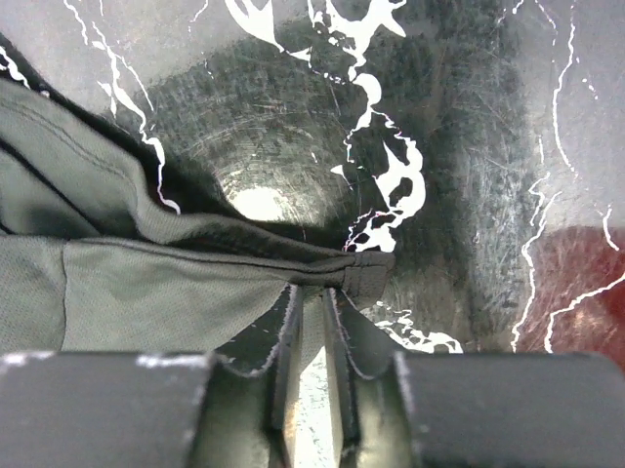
How far away does the spot at x=219, y=189 sit from the point where this was shot?
A. 10.7 inches
B. 5.7 inches
Answer: B
depth from camera for the spot at x=465, y=301
A. 19.9 inches
B. 37.0 inches
C. 10.7 inches
D. 5.8 inches
Answer: D
At what distance from the camera does the spot at x=210, y=129 appear?
A. 5.3 inches
B. 11.5 inches
Answer: A
which one closer to camera, the spot at x=581, y=91 or the spot at x=73, y=76?
A. the spot at x=73, y=76
B. the spot at x=581, y=91
Answer: B
closer to camera: the spot at x=84, y=288 or the spot at x=178, y=122?
A. the spot at x=84, y=288
B. the spot at x=178, y=122
Answer: B
